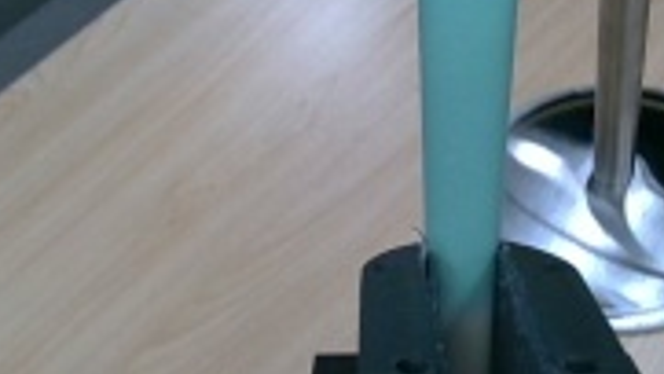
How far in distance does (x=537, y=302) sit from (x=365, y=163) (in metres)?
0.340

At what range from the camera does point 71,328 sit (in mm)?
400

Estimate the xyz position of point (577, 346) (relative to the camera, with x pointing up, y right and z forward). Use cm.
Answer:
(-1.6, 2.5, 7.9)

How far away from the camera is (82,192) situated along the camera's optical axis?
463 millimetres

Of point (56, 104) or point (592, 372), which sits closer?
point (592, 372)

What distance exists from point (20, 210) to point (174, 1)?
7.22 inches

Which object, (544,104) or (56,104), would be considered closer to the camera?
(544,104)

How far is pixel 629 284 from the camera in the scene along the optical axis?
341 millimetres

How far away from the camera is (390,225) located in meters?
0.397

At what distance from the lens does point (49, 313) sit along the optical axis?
410 millimetres

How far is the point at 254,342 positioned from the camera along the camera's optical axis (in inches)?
14.58

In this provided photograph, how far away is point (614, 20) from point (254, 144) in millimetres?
224

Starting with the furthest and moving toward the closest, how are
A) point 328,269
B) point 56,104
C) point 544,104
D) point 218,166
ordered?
1. point 56,104
2. point 218,166
3. point 544,104
4. point 328,269

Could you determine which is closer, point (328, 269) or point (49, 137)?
point (328, 269)

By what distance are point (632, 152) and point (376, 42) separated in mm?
192

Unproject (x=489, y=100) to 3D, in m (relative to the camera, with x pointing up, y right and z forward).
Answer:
(0.009, 0.017, 0.087)

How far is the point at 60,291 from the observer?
41.8cm

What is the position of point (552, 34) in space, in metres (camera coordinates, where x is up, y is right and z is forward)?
(0.086, 0.126, 0.459)

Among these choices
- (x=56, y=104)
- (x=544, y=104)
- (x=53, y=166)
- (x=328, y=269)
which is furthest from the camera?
(x=56, y=104)

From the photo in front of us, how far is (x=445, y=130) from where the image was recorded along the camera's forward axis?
0.292 ft

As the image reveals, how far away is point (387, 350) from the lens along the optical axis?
80 millimetres

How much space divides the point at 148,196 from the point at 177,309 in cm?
8.2

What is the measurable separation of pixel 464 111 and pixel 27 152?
0.454 meters
